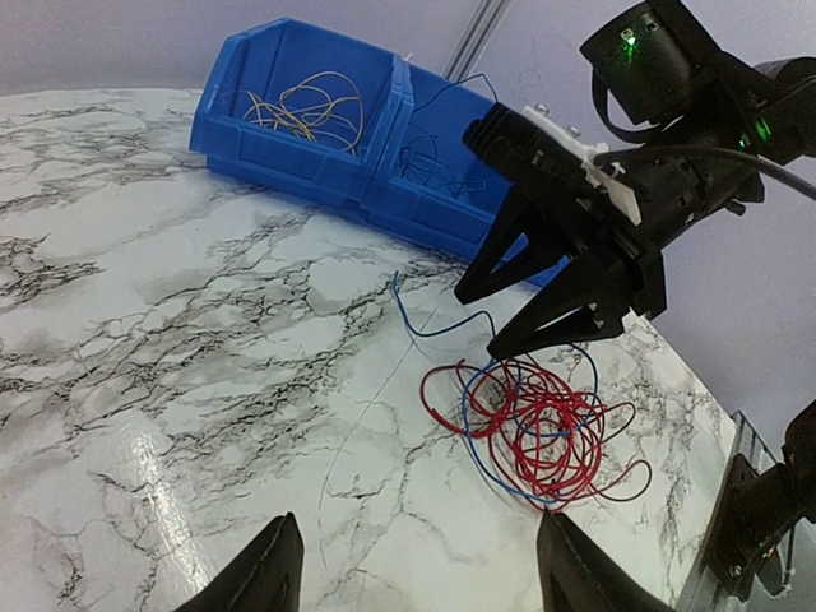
[INFO] the blue bin at (329, 171) sideways correction: left 0.070 m
[INFO] Image-frame vertical shift to point the fingers at the blue bin at (329, 171): up
